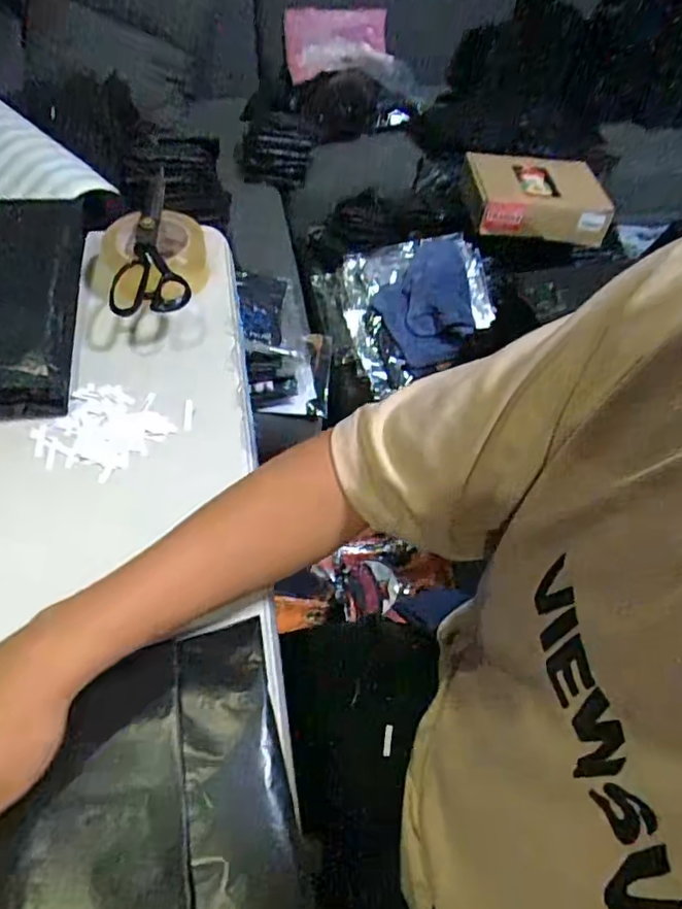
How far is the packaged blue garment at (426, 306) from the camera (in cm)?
111.5
